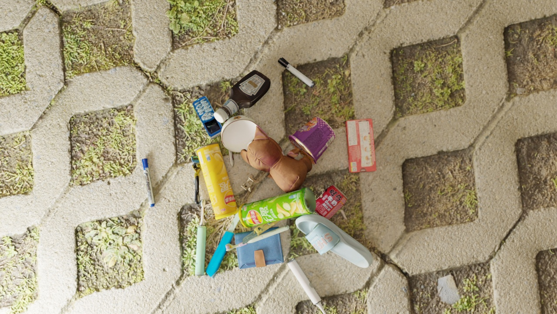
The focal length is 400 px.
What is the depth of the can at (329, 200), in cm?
113.3
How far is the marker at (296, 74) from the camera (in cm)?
118.2
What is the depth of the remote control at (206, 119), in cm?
118.7
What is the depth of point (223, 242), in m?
1.160
